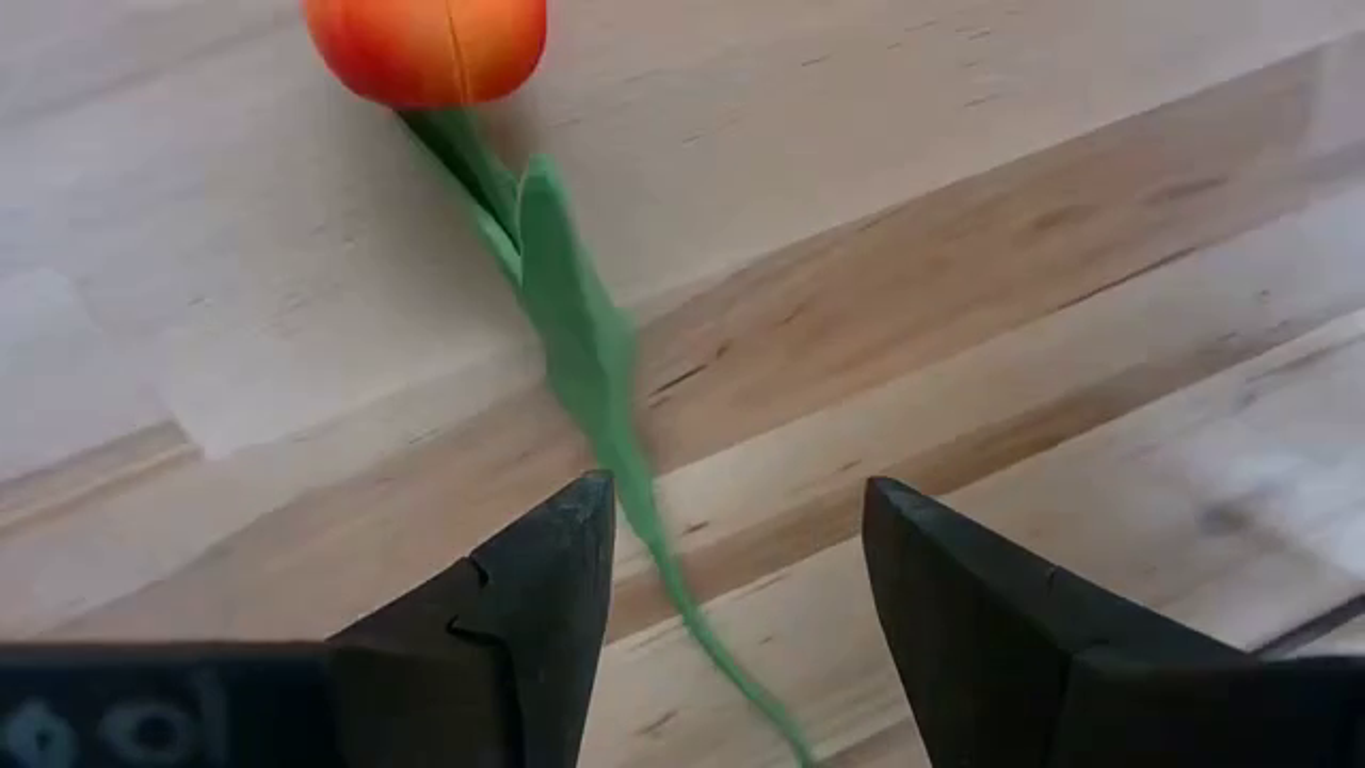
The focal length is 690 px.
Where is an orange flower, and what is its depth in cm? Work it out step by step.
Position in the image: (419, 54)
Endpoints: (323, 54), (540, 54)
Span in the image = 540 − 323 = 217 px
Real span ≈ 3.0 cm
Distance from the camera = focal length × real span / span in the image = 690 × 3.0 / 217 = 9.5 cm
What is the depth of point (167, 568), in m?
0.143
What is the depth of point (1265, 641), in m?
0.286
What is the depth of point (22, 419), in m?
0.125
